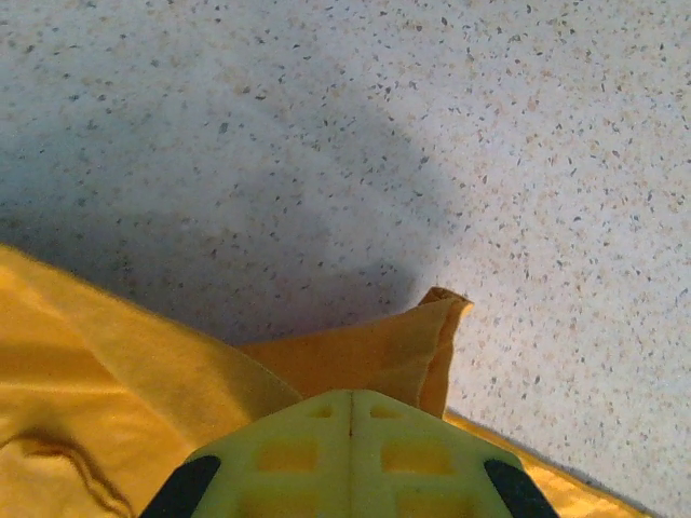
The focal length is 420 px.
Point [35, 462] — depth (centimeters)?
18.9
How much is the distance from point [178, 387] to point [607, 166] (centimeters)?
23.5
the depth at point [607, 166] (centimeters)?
22.3
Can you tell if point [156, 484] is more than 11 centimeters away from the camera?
yes
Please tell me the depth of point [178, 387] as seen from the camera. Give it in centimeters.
15.9
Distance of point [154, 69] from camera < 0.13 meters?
no
